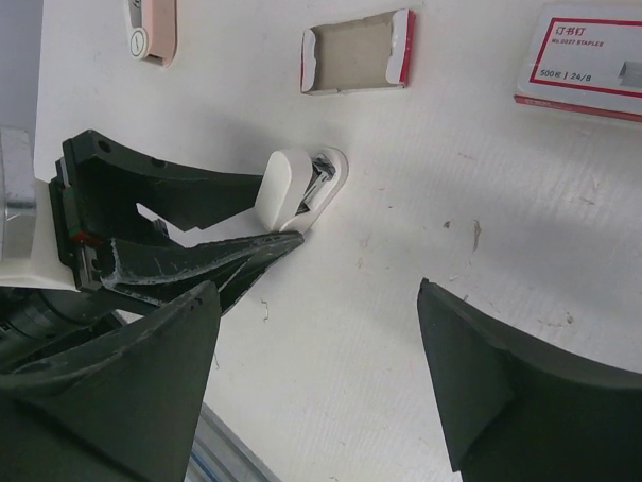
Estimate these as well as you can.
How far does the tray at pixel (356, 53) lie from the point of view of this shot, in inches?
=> 9.6
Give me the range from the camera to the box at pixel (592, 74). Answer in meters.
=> 0.163
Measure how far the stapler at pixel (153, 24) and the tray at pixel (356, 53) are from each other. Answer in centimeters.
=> 19.5
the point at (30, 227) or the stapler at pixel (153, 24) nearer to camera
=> point at (30, 227)
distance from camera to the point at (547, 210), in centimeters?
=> 18.9
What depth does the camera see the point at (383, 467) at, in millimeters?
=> 256
